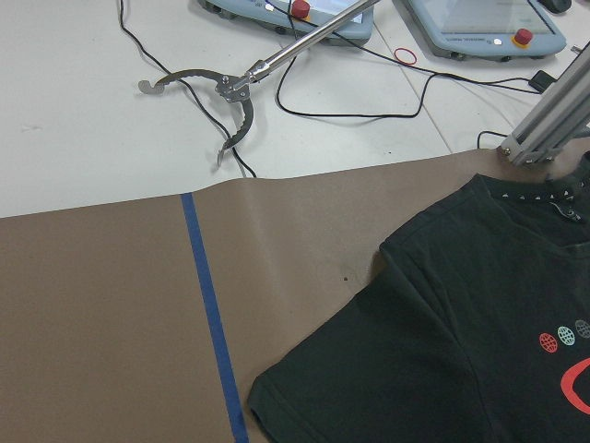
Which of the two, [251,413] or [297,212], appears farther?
[297,212]

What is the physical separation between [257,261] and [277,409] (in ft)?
0.40

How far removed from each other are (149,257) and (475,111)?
590 mm

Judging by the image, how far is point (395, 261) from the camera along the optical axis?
39.3cm

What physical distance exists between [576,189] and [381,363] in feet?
1.08

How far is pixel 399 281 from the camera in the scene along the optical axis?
37.2cm

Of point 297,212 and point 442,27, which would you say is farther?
point 442,27

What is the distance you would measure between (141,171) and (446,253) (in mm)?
367

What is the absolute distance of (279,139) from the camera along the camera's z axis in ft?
1.97

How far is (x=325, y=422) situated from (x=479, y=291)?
0.19 metres

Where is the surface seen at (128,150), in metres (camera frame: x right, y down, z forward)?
(-0.211, -0.092, 0.542)

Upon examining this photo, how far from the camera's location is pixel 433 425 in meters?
0.33

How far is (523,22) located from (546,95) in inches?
20.11

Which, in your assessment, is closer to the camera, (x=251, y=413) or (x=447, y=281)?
(x=251, y=413)

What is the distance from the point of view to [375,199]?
0.44 m

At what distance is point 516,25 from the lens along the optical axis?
0.82m

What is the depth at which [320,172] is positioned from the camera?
0.58 m

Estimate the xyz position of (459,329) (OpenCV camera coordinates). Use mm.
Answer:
(144, 93, 375)

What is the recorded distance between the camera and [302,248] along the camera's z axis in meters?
0.39

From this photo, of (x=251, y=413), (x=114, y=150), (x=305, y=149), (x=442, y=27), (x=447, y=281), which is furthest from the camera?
(x=442, y=27)

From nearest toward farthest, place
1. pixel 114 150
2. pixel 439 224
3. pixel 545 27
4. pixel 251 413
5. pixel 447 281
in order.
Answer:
pixel 251 413, pixel 447 281, pixel 439 224, pixel 114 150, pixel 545 27

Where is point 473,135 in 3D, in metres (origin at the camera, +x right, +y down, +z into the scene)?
(0.282, -0.141, 0.680)

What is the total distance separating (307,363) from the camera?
338 millimetres
